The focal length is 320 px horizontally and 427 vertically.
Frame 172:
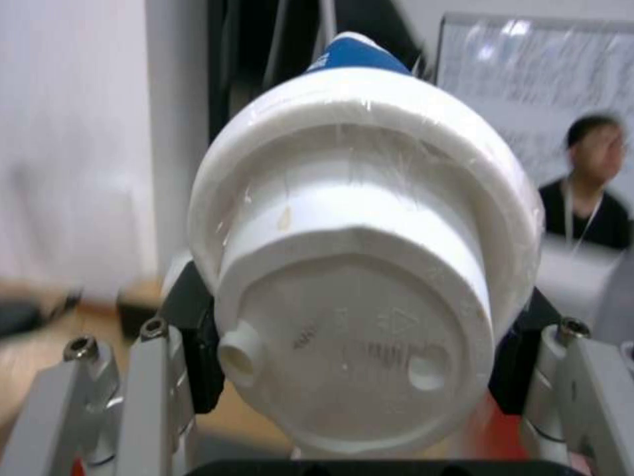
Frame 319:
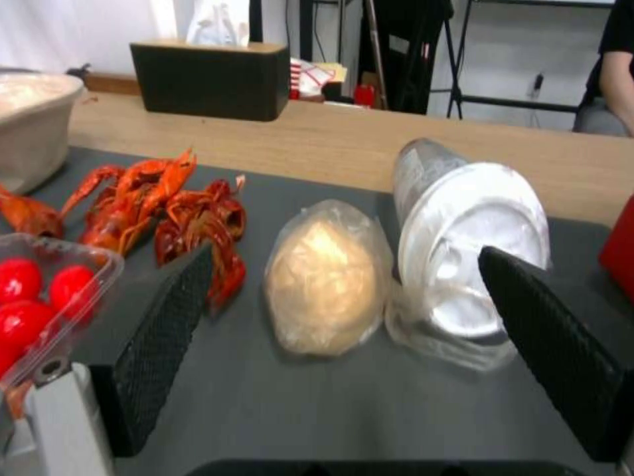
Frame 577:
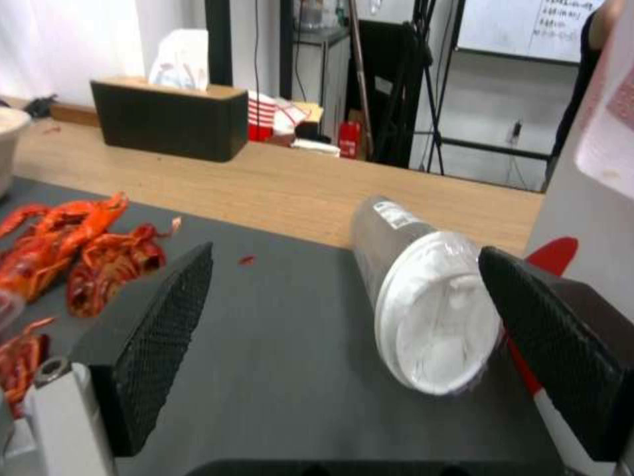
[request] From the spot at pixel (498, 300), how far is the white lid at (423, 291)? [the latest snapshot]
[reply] About 8.8 cm
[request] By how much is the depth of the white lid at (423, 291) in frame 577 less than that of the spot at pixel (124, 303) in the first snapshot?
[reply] 54.5 cm
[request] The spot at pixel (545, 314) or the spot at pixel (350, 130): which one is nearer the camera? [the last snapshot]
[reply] The spot at pixel (545, 314)
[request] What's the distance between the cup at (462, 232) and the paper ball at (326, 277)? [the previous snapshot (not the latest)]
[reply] About 8.2 cm
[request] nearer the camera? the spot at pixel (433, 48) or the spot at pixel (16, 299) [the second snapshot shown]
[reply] The spot at pixel (16, 299)
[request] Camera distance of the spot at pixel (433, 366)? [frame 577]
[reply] About 21.6 cm
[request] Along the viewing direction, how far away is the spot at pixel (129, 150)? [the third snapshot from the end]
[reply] About 70.5 cm
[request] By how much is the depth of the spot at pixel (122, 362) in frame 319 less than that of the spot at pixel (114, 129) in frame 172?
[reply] 62.7 cm
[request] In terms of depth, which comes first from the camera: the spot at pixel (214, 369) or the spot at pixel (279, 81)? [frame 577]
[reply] The spot at pixel (214, 369)
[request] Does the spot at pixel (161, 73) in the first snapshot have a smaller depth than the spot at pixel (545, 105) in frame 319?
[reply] Yes
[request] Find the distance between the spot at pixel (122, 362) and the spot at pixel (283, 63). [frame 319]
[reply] About 50.5 cm
